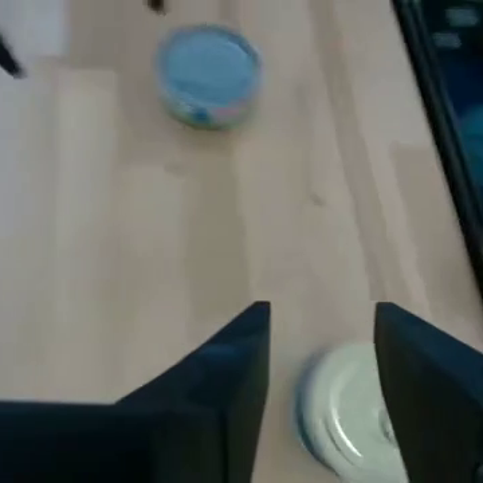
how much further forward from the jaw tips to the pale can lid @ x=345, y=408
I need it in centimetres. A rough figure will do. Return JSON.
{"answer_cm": 10}
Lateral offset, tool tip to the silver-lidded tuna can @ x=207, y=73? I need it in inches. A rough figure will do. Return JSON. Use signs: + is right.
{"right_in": -3}
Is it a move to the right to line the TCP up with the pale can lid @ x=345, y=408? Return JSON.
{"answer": true}
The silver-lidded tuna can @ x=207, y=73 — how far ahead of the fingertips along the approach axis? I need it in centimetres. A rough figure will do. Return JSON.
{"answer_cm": 29}
